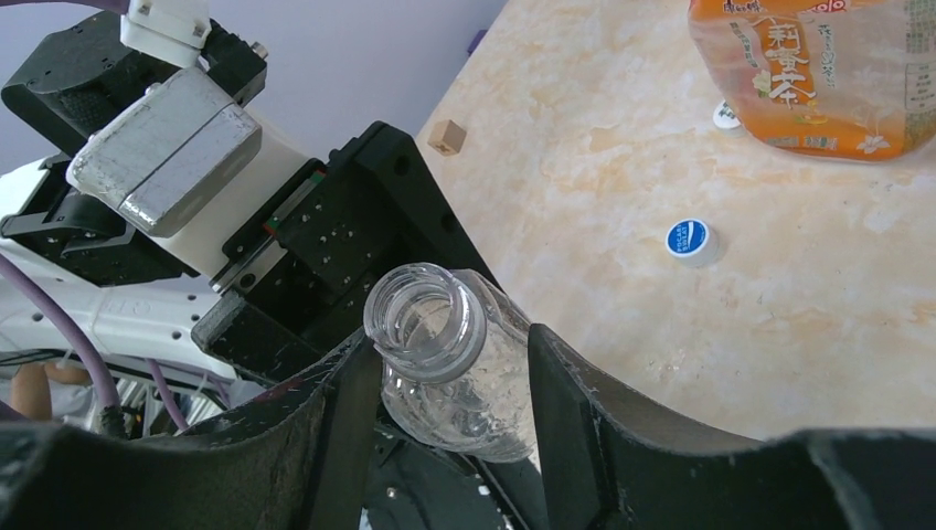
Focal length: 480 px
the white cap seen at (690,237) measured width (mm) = 33
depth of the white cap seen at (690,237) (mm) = 313
